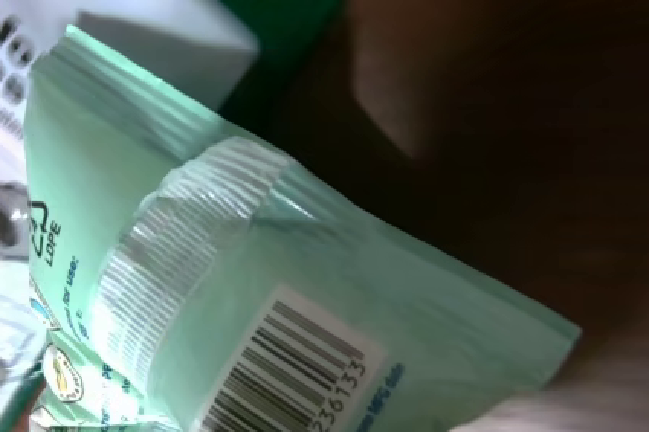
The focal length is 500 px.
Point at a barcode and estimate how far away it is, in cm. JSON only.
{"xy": [298, 374], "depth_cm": 6.4}
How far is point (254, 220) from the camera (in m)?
0.07
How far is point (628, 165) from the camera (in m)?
0.06
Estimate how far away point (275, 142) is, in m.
0.08
